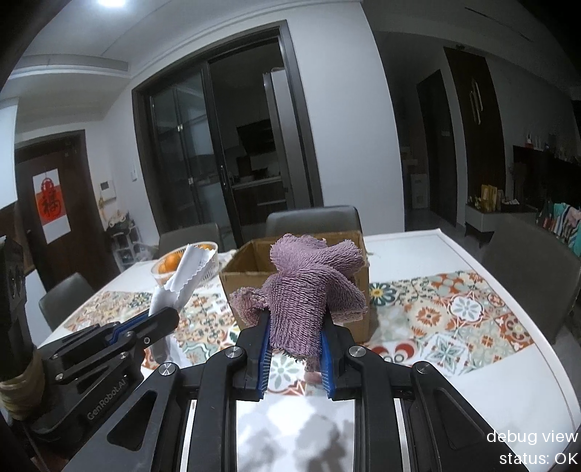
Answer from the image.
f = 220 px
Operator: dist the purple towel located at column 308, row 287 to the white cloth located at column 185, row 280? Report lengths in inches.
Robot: 4.3 in
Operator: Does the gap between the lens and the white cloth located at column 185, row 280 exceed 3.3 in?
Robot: yes
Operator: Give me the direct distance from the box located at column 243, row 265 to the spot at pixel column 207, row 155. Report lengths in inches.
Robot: 62.8 in
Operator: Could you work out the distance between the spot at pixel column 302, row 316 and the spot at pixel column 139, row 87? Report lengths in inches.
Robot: 95.8 in
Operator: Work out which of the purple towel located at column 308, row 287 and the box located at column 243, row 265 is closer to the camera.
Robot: the purple towel
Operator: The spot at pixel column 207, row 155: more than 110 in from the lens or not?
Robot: no
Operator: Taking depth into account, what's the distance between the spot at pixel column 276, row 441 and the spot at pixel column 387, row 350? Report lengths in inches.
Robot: 8.8 in
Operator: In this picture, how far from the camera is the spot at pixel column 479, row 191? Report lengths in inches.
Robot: 73.9 in
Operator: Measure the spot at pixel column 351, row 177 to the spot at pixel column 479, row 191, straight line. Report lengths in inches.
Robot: 71.9 in
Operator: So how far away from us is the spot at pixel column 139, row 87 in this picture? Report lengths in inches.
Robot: 50.7 in
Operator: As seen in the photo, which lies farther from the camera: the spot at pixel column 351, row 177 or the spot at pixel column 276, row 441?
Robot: the spot at pixel column 351, row 177
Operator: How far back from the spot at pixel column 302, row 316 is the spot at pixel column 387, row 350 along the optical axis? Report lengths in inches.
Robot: 8.8 in
